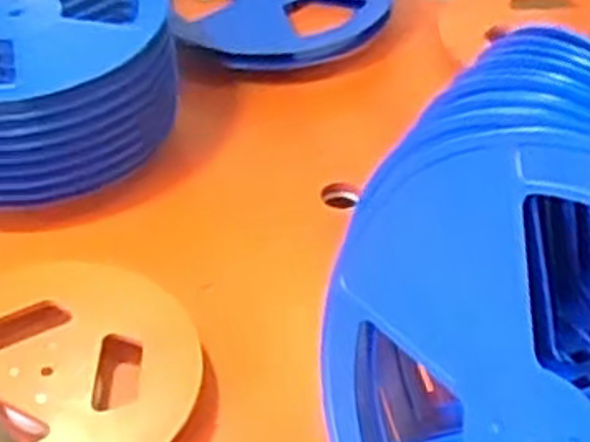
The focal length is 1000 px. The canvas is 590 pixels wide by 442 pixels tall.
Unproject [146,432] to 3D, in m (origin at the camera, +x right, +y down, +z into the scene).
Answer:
(-0.127, 0.181, 0.843)

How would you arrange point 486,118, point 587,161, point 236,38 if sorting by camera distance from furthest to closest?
point 236,38 → point 486,118 → point 587,161

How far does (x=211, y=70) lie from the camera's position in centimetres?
121.7

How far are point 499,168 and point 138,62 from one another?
2.005ft

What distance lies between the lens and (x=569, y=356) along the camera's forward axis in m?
0.50

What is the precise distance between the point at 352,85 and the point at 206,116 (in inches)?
7.89

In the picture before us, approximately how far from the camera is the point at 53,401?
2.820ft

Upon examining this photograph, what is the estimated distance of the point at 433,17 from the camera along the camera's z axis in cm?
129.5

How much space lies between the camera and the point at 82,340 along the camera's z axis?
92.4 cm

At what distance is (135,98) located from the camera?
1.05 meters

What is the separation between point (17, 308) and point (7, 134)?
17.8cm

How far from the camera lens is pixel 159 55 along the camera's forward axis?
1.04 meters

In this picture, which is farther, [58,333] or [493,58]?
[58,333]

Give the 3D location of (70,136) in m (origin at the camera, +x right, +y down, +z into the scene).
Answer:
(-0.232, -0.087, 1.027)

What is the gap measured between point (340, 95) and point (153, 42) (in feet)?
1.04

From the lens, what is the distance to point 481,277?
50.9 centimetres

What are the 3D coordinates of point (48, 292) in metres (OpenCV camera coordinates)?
(-0.240, 0.069, 0.962)

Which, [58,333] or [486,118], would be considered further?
[58,333]

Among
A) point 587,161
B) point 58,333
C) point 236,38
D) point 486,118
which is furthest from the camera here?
point 236,38

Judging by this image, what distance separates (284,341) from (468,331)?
56.8 cm

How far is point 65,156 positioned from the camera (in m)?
1.04

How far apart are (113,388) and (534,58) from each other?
52.2 cm
